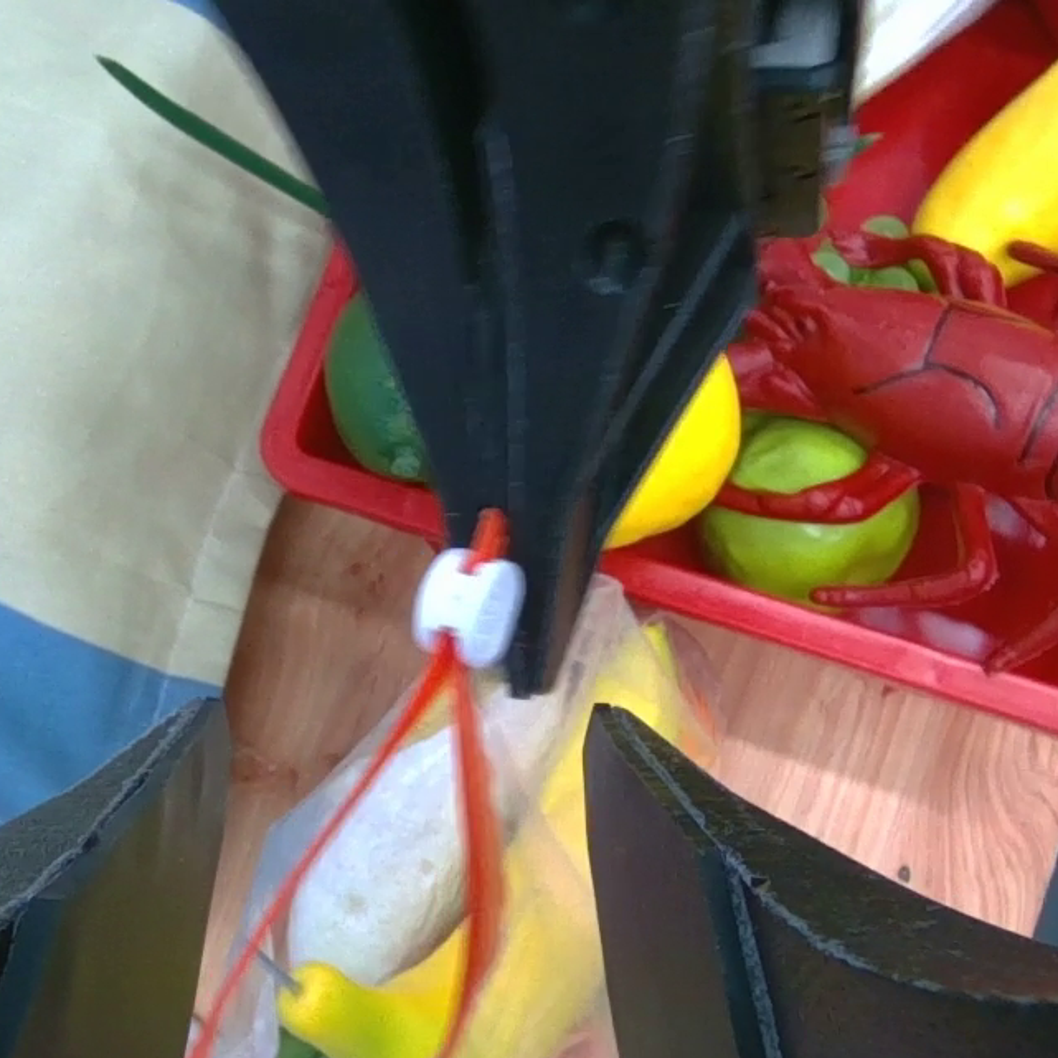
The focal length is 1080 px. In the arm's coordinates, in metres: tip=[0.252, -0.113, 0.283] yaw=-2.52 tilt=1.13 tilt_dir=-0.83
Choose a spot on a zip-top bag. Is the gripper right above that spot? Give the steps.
Zip-top bag: pixel (398, 870)
Spot straight below the gripper: (437, 754)
Error right in the picture ≈ -0.006 m
Error up in the picture ≈ -0.018 m
Picture right, in the arm's axes = (cos(yaw), sin(yaw)) = (cos(-2.52), sin(-2.52)) = (-0.813, -0.582)
Picture up, in the arm's axes = (-sin(yaw), cos(yaw)) = (0.582, -0.813)
Move = error right × picture right + error up × picture up = -0.006 × (-0.813, -0.582) + (-0.018) × (0.582, -0.813) = (-0.006, 0.018) m
New position = tip + move = (0.252, -0.113) + (-0.006, 0.018) = (0.246, -0.095) m
Distance to move = √((-0.006)² + 0.018²) = 0.019 m
Lined up (within 0.02 m)? 0.019 < 0.02, so yes
